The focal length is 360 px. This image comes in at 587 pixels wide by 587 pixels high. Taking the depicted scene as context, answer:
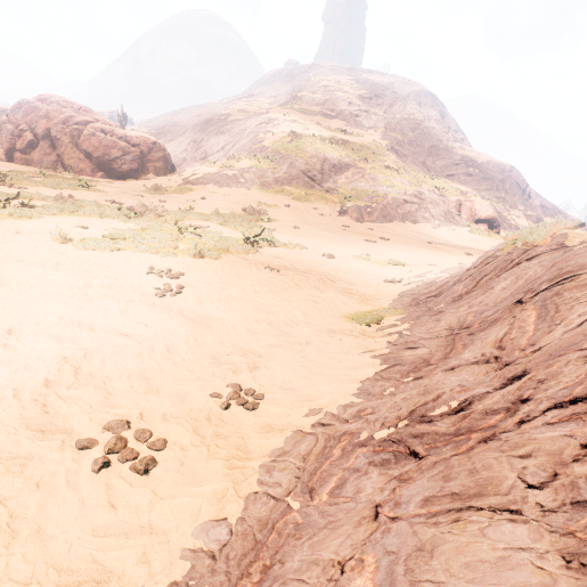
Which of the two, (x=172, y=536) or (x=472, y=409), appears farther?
(x=472, y=409)

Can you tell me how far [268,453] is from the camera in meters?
3.19

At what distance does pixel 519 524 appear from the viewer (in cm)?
156

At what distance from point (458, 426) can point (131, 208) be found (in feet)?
46.8

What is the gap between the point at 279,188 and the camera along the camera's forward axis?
2619 cm

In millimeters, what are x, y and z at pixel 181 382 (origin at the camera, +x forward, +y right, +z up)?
(4325, -1297, -1028)

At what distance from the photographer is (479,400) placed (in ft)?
9.23

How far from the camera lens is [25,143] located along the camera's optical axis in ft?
77.6

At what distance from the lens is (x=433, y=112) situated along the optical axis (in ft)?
200

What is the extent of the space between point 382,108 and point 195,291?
61.8 metres

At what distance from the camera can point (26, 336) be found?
4.69m

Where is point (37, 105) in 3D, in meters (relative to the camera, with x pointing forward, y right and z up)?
(24.44, -17.16, 12.64)

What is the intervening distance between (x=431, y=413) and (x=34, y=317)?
532cm

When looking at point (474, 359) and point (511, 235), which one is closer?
point (474, 359)

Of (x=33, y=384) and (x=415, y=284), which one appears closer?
(x=33, y=384)

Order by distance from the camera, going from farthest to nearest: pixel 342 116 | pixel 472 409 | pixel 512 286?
1. pixel 342 116
2. pixel 512 286
3. pixel 472 409

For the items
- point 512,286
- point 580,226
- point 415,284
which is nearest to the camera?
point 512,286

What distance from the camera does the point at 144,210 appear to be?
14.0 meters

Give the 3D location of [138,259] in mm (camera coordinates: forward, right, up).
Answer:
(8733, -3672, 829)

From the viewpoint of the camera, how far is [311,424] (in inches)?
137

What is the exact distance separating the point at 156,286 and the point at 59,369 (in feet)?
10.5

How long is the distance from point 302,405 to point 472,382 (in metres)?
1.65

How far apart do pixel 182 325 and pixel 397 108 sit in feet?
212
